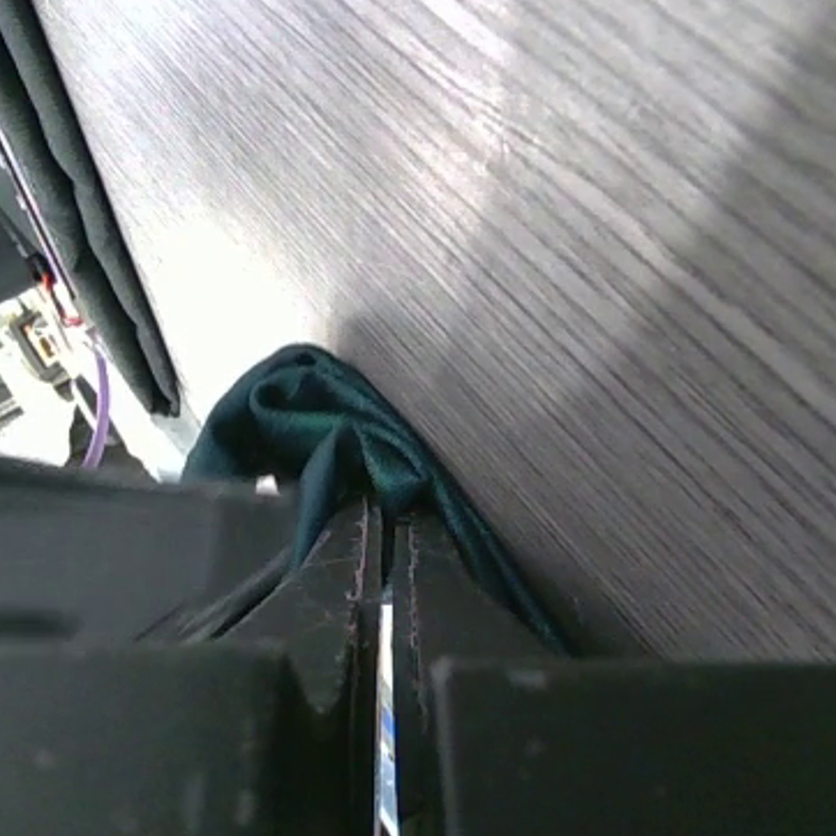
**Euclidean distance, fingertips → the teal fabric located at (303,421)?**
0.022 m

